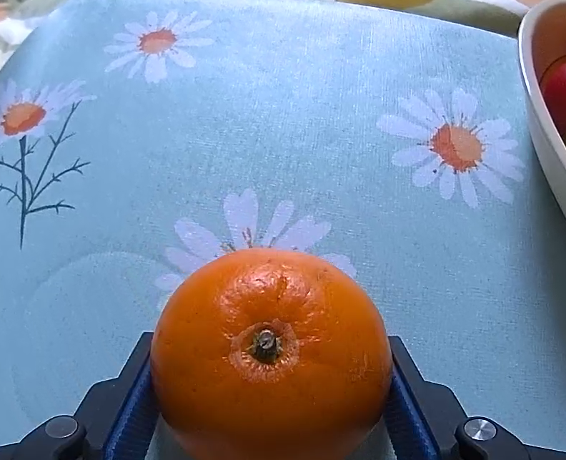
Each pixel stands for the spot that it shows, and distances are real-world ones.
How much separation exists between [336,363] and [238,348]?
1.9 cm

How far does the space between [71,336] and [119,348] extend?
18 mm

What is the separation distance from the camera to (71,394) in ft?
0.39

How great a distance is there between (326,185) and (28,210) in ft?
0.37

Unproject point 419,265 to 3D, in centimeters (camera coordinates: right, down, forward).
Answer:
(4.5, 1.1, 14.0)

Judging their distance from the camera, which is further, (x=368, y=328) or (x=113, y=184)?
(x=113, y=184)

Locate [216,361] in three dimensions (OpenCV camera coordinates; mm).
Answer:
(-13, 25, 81)

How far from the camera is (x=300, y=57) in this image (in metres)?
0.19

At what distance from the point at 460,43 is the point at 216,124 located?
0.13 meters

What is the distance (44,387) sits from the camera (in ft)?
0.39

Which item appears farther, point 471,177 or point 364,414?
point 471,177

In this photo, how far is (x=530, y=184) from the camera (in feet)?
0.51

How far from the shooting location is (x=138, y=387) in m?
0.09

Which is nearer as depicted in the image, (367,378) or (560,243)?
(367,378)

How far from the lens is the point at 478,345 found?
127 mm

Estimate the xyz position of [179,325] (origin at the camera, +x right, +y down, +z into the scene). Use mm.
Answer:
(-21, 20, 87)

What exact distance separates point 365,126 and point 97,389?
133 millimetres

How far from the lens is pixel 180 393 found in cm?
8.3

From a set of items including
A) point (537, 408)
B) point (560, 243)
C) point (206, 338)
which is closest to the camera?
point (206, 338)

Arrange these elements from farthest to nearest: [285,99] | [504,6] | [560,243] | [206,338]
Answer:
[504,6] > [285,99] > [560,243] > [206,338]

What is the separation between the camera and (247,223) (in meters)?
0.15

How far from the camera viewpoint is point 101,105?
0.17 meters

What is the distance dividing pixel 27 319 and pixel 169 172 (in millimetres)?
73
